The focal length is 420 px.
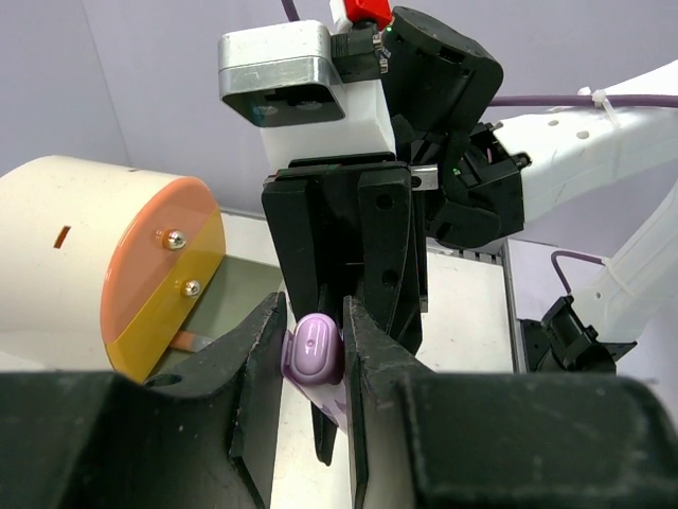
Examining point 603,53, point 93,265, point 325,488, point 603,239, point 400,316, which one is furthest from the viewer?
point 603,239

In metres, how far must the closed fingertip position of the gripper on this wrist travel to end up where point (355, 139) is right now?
0.07

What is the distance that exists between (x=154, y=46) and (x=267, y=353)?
72.4 centimetres

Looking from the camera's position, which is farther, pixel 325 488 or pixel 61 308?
pixel 325 488

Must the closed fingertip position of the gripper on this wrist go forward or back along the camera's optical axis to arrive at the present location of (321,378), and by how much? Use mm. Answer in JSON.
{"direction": "back", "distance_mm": 34}

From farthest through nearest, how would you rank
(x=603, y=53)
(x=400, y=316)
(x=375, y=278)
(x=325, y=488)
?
(x=603, y=53) → (x=325, y=488) → (x=400, y=316) → (x=375, y=278)

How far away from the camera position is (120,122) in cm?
77.0

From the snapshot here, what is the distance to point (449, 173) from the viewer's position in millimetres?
257

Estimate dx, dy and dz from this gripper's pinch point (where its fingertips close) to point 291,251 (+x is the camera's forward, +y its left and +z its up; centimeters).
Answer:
(3.2, 1.2, 2.0)

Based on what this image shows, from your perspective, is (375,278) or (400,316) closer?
(375,278)

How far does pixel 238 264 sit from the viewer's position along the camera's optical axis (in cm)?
56.8

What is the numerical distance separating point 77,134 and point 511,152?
69.3 centimetres

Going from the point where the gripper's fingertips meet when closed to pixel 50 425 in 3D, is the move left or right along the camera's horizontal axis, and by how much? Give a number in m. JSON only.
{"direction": "left", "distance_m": 0.016}

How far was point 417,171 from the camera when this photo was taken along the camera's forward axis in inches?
7.10

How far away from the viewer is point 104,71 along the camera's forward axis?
2.323 feet

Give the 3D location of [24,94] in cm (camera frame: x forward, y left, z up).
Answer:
(57.9, 43.1, 23.0)

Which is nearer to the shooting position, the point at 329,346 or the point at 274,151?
the point at 329,346

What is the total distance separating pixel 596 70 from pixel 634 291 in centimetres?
32.8

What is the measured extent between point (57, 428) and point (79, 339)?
15.90 inches

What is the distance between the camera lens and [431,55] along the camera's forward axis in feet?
0.68

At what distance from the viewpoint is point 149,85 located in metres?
0.71

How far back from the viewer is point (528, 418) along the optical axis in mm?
32

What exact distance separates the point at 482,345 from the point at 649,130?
0.40 metres

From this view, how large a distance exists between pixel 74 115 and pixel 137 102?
107 mm

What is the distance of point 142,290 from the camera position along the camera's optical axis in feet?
1.29

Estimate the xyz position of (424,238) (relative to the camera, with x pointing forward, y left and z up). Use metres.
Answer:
(0.207, -0.046, 0.010)

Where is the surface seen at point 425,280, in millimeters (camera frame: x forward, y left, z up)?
(222, -50, -12)
